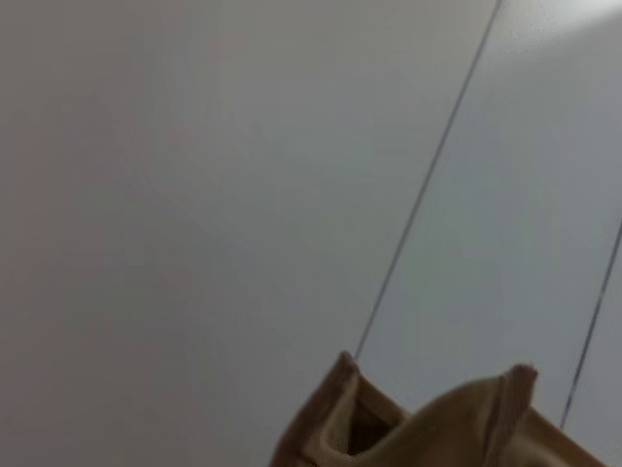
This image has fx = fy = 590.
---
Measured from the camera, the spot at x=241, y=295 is 0.508 metres away.
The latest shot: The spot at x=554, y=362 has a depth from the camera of 0.737 metres.
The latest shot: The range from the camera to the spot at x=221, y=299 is 0.499 metres.
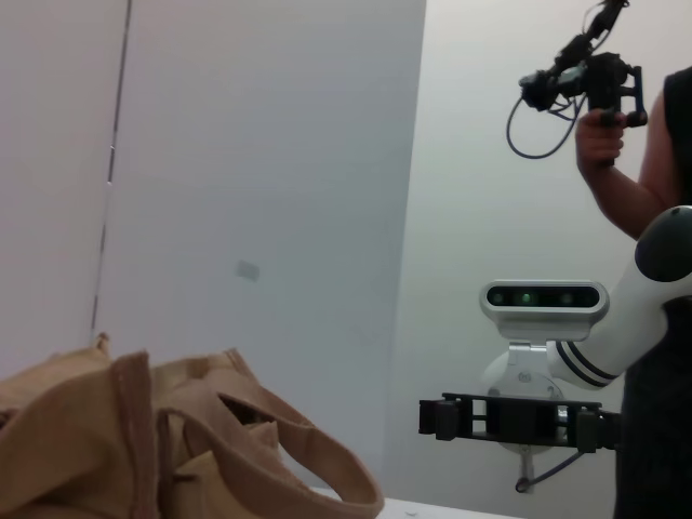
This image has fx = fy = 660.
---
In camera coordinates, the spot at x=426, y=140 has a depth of 1.427 metres.
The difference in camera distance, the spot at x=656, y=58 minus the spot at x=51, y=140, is 0.853 metres.
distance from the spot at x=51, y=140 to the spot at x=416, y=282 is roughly 0.874 metres
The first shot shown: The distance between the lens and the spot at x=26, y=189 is 0.440 metres.
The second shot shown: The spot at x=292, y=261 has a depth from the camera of 0.792 metres.
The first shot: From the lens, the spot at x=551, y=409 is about 0.725 metres away.
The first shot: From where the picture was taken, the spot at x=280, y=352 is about 0.521 metres away.
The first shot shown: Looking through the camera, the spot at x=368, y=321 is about 0.568 metres away.
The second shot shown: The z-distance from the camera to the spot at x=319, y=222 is 0.789 metres.
